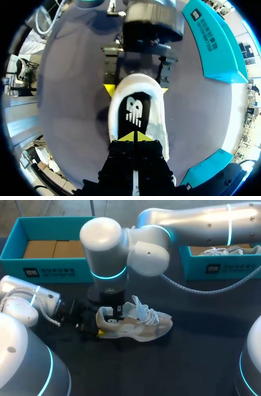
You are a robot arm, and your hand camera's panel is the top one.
- further back: the spot at pixel (187, 107) or the black printed insole located at (133, 110): The spot at pixel (187, 107)
- the spot at pixel (86, 142) depth estimate: 7.7 inches
- measured depth of the spot at pixel (146, 47): 4.5 inches
- less depth (the spot at pixel (182, 162) vs the spot at pixel (140, 43)): The spot at pixel (140, 43)
- farther from camera (the spot at pixel (135, 65) vs the spot at pixel (190, 154)): The spot at pixel (190, 154)
- Distance (the spot at pixel (187, 107), the black printed insole located at (133, 110)): 6.5 inches
